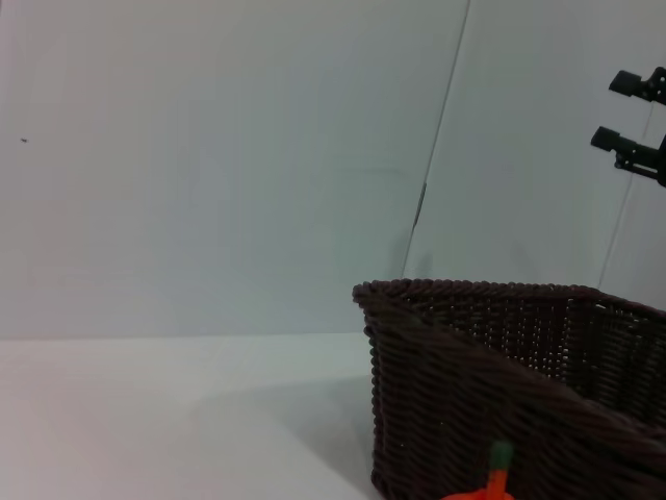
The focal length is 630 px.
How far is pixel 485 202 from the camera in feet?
2.513

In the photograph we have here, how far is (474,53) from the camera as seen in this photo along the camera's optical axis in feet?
2.222

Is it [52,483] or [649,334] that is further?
[649,334]

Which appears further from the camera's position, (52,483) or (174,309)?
(174,309)

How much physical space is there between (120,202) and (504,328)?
0.347 metres

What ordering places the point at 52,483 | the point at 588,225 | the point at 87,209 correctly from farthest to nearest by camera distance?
the point at 588,225, the point at 87,209, the point at 52,483

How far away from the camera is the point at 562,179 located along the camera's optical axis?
2.679ft

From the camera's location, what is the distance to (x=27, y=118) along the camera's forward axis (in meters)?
0.499

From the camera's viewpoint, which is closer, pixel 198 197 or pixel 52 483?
pixel 52 483

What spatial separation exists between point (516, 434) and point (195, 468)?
22.3 centimetres

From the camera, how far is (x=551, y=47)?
0.726m

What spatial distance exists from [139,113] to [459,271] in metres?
0.430

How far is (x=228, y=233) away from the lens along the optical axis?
615 mm

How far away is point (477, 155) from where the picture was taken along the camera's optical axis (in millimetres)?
732

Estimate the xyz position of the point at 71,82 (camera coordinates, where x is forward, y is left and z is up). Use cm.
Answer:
(50.5, 20.1, 13.4)

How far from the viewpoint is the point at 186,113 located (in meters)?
0.554

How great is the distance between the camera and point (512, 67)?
2.328 ft

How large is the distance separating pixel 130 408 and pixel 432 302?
0.249m

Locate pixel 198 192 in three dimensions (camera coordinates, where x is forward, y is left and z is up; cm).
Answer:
(58.5, 11.8, 5.6)

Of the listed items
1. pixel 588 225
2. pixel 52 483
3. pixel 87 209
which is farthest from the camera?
pixel 588 225

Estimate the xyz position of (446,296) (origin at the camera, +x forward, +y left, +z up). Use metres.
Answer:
(0.497, -0.095, -0.034)

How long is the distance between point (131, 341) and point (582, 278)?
2.055 feet

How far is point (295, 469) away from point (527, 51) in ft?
1.695
